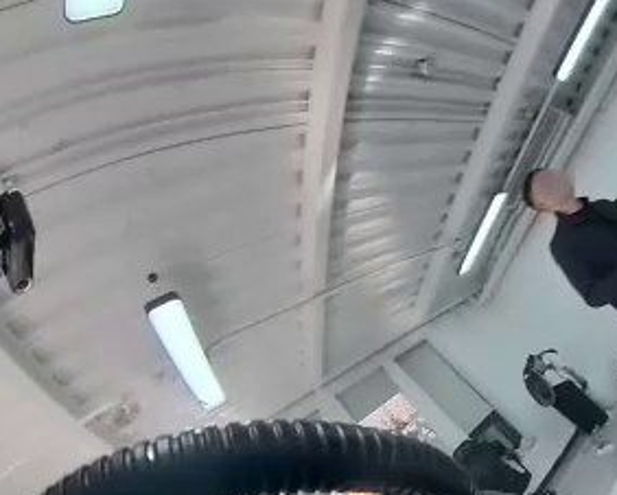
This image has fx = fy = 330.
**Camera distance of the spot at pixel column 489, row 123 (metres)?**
2.669 metres

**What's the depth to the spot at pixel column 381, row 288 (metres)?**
3.595 metres

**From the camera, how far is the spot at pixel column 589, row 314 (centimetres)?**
319.4 centimetres

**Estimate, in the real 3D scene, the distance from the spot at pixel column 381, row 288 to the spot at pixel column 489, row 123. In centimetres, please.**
198.6 centimetres

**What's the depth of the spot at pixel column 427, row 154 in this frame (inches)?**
105.0 inches

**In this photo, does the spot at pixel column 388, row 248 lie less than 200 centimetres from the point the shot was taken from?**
no

